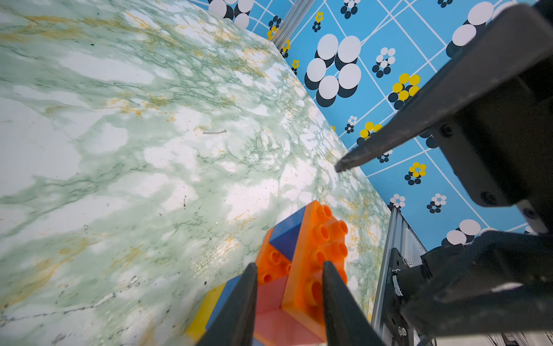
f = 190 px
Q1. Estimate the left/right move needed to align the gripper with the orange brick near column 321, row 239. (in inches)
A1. right 0.8 in

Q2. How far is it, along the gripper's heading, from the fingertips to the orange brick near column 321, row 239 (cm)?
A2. approximately 1.6 cm

